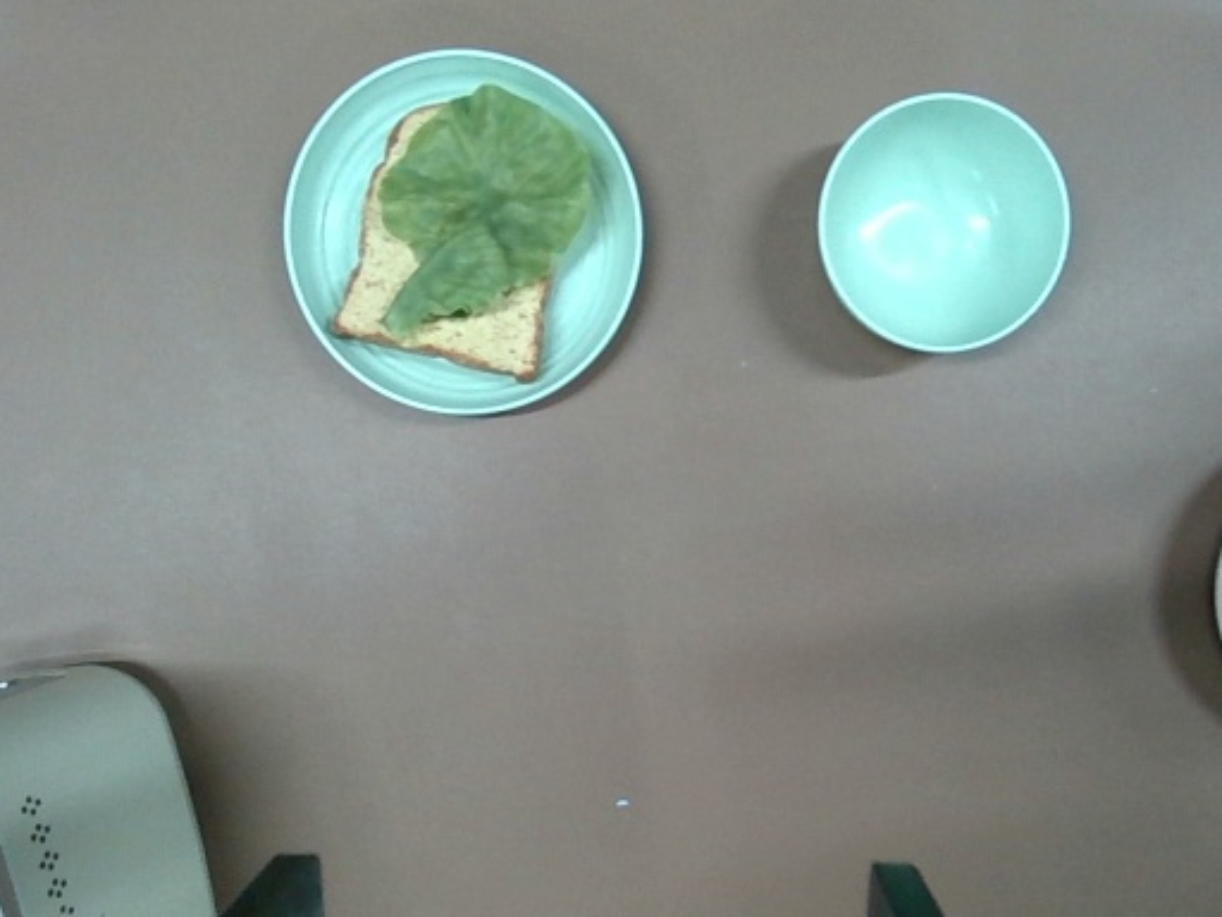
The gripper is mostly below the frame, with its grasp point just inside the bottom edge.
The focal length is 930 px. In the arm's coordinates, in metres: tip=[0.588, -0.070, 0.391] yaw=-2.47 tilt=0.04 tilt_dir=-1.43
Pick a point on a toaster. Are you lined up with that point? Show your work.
Toaster: pixel (44, 863)
Going straight down, the gripper lands at: (624, 633)
Error right in the picture: about -0.262 m
Error up in the picture: about -0.082 m
Picture right, in the arm's axes = (cos(yaw), sin(yaw)) = (cos(-2.47), sin(-2.47)) = (-0.783, -0.622)
Picture up, in the arm's axes = (-sin(yaw), cos(yaw)) = (0.622, -0.783)
Move = error right * picture right + error up * picture up = -0.262 * (-0.783, -0.622) + (-0.082) * (0.622, -0.783) = (0.154, 0.227) m
New position = tip + move = (0.588, -0.070) + (0.154, 0.227) = (0.742, 0.157) m
Distance to move = sqrt(0.154^2 + 0.227^2) = 0.274 m
Lined up (within 0.02 m)? 0.274 >= 0.02, so no
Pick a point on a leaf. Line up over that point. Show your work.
Leaf: pixel (485, 194)
Going straight down, the gripper lands at: (624, 633)
Error right in the picture: about -0.071 m
Error up in the picture: about 0.248 m
Picture right, in the arm's axes = (cos(yaw), sin(yaw)) = (cos(-2.47), sin(-2.47)) = (-0.783, -0.622)
Picture up, in the arm's axes = (-sin(yaw), cos(yaw)) = (0.622, -0.783)
Move = error right * picture right + error up * picture up = -0.071 * (-0.783, -0.622) + 0.248 * (0.622, -0.783) = (0.210, -0.150) m
New position = tip + move = (0.588, -0.070) + (0.210, -0.150) = (0.798, -0.220) m
Distance to move = sqrt(0.210^2 + (-0.150)^2) = 0.258 m
Lined up already (within 0.02 m)? 0.258 >= 0.02, so no
